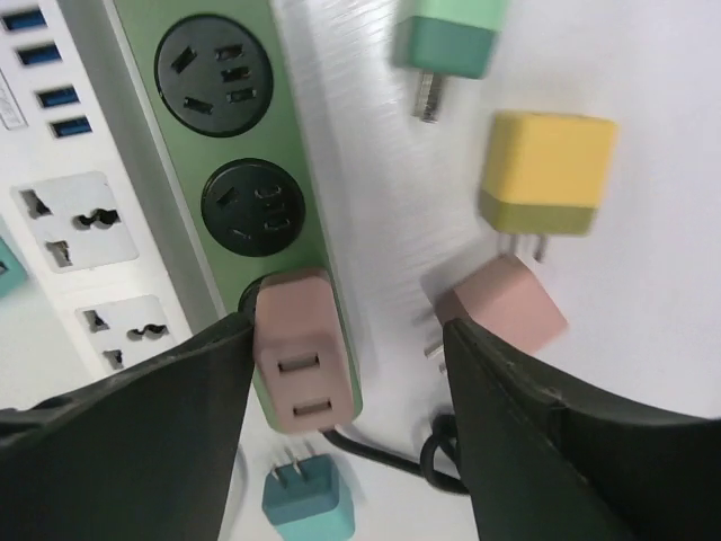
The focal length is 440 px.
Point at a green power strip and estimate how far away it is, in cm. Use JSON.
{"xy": [208, 55], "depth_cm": 13.6}
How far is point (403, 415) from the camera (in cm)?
24.7
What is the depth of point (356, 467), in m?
0.263
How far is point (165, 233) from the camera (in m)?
0.169
